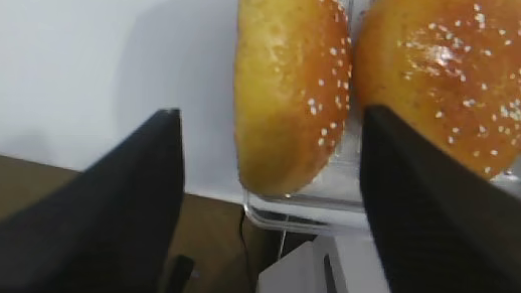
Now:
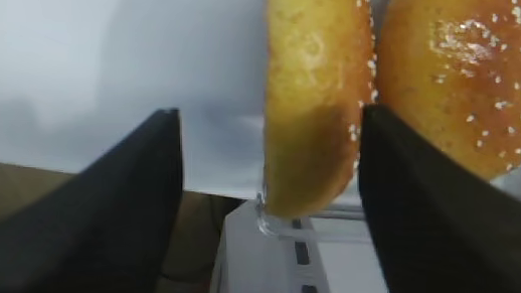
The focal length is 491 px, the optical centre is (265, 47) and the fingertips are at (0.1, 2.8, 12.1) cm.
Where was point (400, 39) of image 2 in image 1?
[373, 42]
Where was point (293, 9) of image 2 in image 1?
out of view
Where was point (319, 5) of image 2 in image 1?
out of view
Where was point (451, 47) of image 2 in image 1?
[416, 47]
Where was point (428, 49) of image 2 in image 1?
[396, 49]
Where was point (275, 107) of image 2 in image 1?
[241, 78]
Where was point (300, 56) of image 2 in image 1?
[263, 35]
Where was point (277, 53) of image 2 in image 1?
[243, 32]
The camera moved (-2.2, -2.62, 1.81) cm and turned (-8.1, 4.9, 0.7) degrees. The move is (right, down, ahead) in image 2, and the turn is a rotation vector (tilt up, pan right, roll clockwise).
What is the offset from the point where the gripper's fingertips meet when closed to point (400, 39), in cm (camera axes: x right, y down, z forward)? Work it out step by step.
Match in image 1: (373, 42)
Lens distortion: small
Without the rotation = (373, 42) rotated by (8.1, -4.9, -0.7) degrees = (330, -28)
Shift in x = 330 - 400 = -70 px
Pixels from centre = 330 - 265 = 65 px
Depth = (focal length × move right - pixels from centre × move ahead) / shift = (491 × (-2.2) - 65 × 1.81) / (-70) = (-1080.2 - 117.65) / (-70) = -1197.85 / (-70) = 17.1 cm
Right of the camera = (x - centre x) × depth / focal length = (400 - 265) × 17.1 / 491 = 4.7 cm
Down from the camera = (y - centre y) × depth / focal length = (39 - 47) × 17.1 / 491 = -0.3 cm
Offset = (right, down, depth) - fingertips = (4.7, -0.3, 17.1) - (0.1, 2.8, 12.1) = (4.6, -3.1, 5.0) cm
Is that point where the fingertips would close? no
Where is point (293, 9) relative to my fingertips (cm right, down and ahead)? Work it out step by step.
Match in image 1: out of view, so can't triangulate
Depth ≈ 12.6 cm
Right of the camera = (x - centre x) × depth / focal length = (293 - 265) × 12.6 / 491 = 0.7 cm
Down from the camera = (y - centre y) × depth / focal length = (9 - 47) × 12.6 / 491 = -1.0 cm
Offset = (right, down, depth) - fingertips = (0.7, -1.0, 12.6) - (0.1, 2.8, 12.1) = (0.6, -3.8, 0.5) cm
Is that point where the fingertips would close? no
